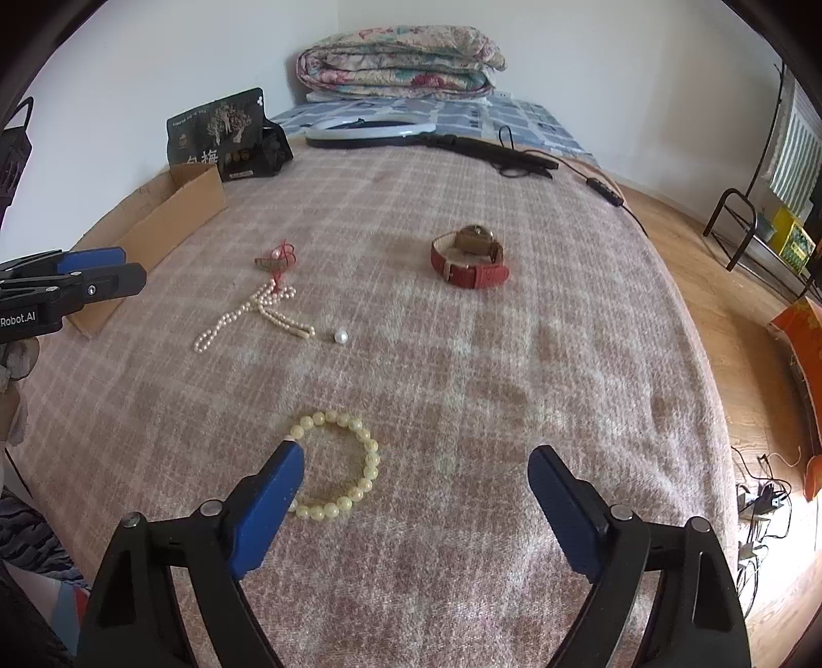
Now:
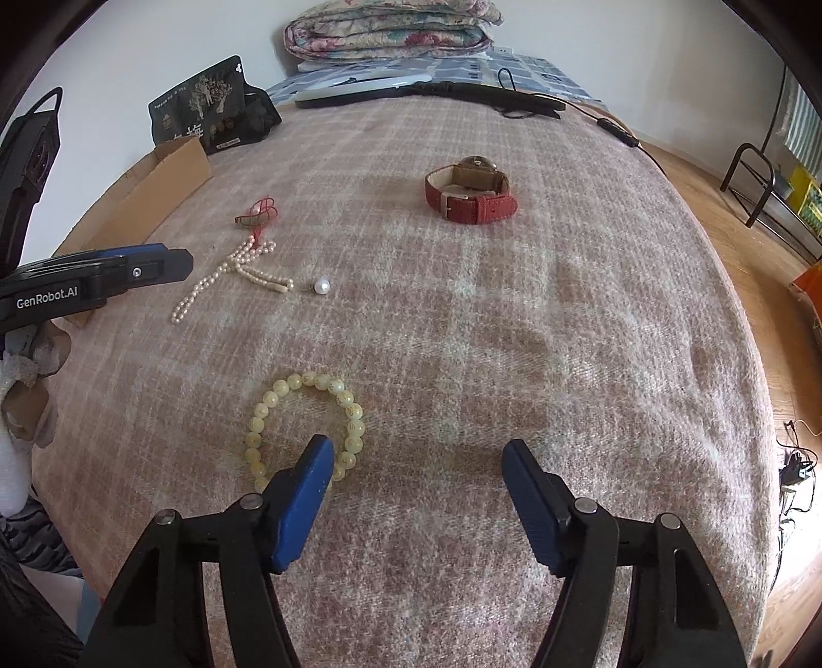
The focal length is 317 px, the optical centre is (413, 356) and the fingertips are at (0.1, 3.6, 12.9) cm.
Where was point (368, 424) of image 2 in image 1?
[382, 456]
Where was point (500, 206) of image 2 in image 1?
[495, 275]
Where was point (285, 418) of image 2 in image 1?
[310, 448]
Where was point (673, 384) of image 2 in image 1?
[632, 428]
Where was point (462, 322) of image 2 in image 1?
[459, 376]
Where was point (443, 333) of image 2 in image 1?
[444, 384]
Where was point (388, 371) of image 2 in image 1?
[399, 414]
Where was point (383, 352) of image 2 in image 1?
[395, 398]
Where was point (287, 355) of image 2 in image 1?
[311, 394]
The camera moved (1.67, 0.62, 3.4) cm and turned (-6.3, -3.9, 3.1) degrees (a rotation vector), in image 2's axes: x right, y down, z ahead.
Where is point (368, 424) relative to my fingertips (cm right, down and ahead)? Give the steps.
Match in image 1: (382, 456)
Lens distortion: small
With the camera's turn undone = (382, 456) rotated by (6.3, 3.9, -3.1) degrees = (409, 419)
Disparity in x = 409 - 368 = 41 px
Pixels from centre = 409 - 413 = -4 px
Depth = (focal length × move right - pixels from centre × move ahead) / disparity = (317 × 1.67 - (-4) × 3.4) / 41 = (529.39 - (-13.6)) / 41 = 542.99 / 41 = 13.2 cm
Right of the camera = (x - centre x) × depth / focal length = (368 - 413) × 13.2 / 317 = -1.9 cm
Down from the camera = (y - centre y) × depth / focal length = (424 - 356) × 13.2 / 317 = 2.8 cm
Offset = (right, down, depth) - fingertips = (-1.9, 2.8, 13.2) - (0.1, 3.6, 12.9) = (-2.0, -0.8, 0.3) cm
If I closed now, would that point be between the fingertips? maybe
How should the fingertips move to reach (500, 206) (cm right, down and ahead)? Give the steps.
Match in image 1: (495, 275)
Lens distortion: too large to triangulate
Estimated depth ≈ 18.2 cm
Right of the camera ≈ 5.6 cm
Down from the camera ≈ -9.7 cm
Offset = (right, down, depth) - fingertips = (5.6, -9.7, 18.2) - (0.1, 3.6, 12.9) = (5.5, -13.3, 5.3) cm
If I closed now, would that point be between the fingertips? no
